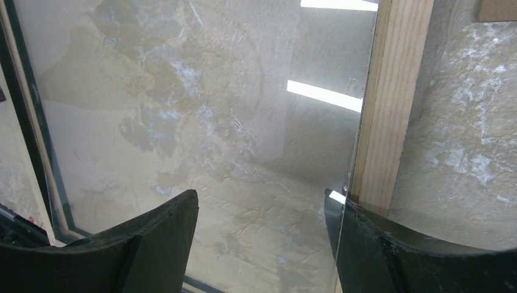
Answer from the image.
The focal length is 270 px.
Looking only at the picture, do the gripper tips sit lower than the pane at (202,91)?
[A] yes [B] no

A

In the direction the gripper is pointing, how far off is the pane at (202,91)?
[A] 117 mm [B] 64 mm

B

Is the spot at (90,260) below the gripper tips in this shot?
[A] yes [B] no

A

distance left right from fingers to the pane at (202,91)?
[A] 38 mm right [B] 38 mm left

B

